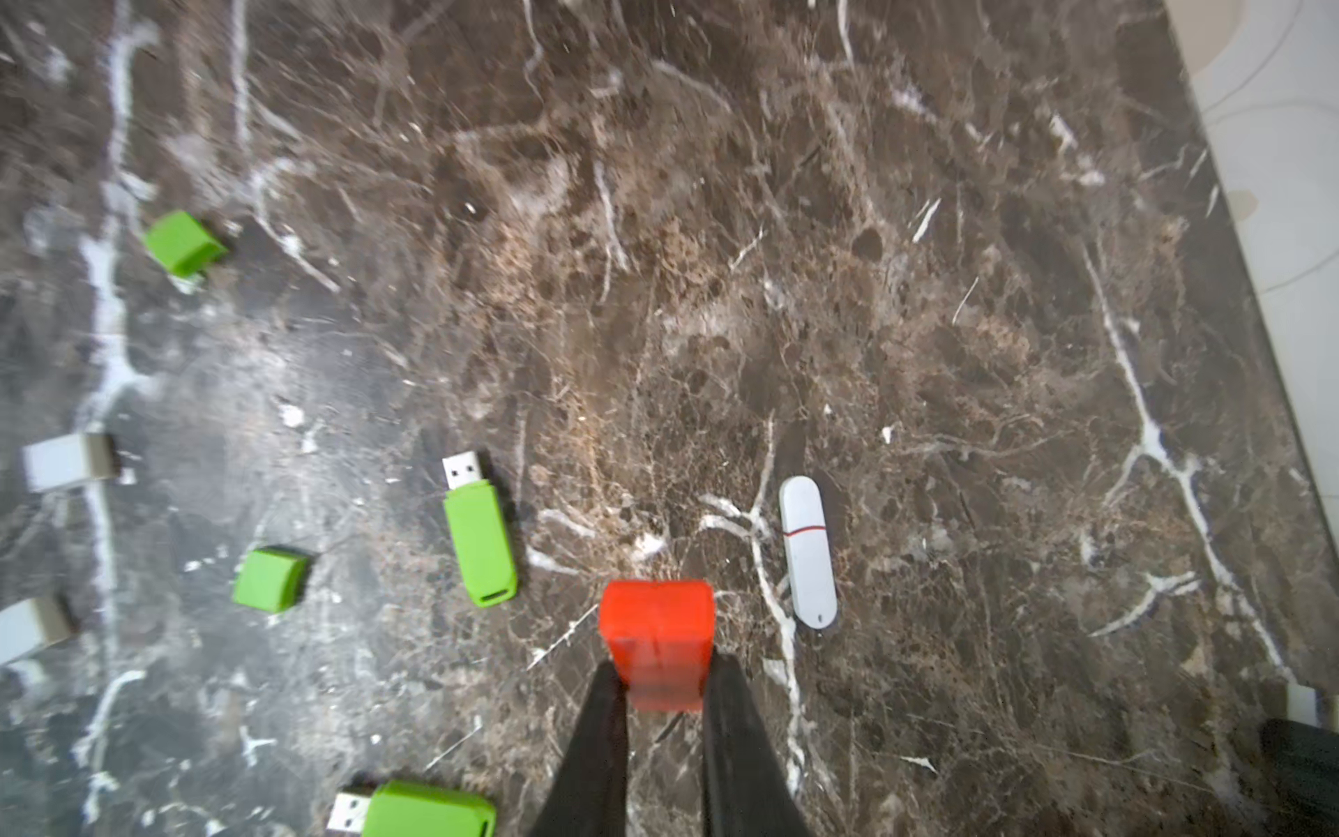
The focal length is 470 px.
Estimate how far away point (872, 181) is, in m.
0.233
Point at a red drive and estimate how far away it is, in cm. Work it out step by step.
Pixel: (657, 617)
Opposite edges: (607, 645), (712, 645)
Size in pixels = 712 − 607 = 105 px
Real size ≈ 1.6 cm
Depth = focal length × real size ÷ size in pixels = 470 × 1.6 ÷ 105 = 7.2 cm
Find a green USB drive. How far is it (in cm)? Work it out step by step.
Pixel: (476, 524)
Opposite edges: (451, 536), (504, 522)
Size in pixels = √((504 − 451)² + (536 − 522)²) = 55 px
Real size ≈ 2.0 cm
Depth = focal length × real size ÷ size in pixels = 470 × 2.0 ÷ 55 = 17.1 cm
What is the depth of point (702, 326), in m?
0.212
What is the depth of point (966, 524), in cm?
22.2
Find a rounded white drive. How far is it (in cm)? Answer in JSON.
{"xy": [802, 503], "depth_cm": 20.3}
